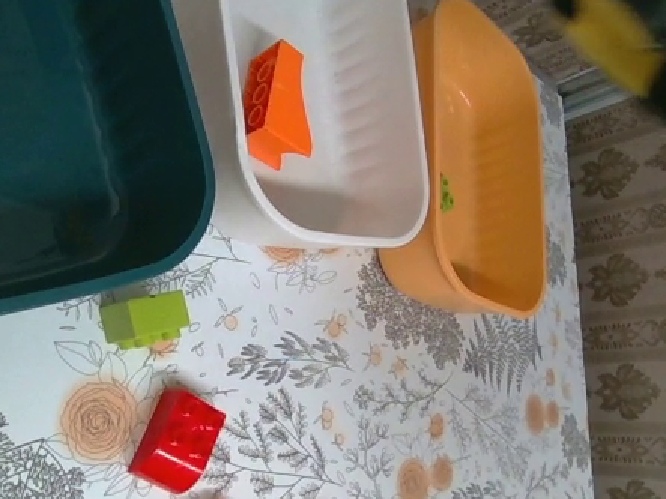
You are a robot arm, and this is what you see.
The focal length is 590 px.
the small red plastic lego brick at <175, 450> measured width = 3.5 cm.
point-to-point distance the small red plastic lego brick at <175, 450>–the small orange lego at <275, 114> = 20.2 cm.
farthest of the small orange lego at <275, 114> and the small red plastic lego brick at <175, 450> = The small orange lego.
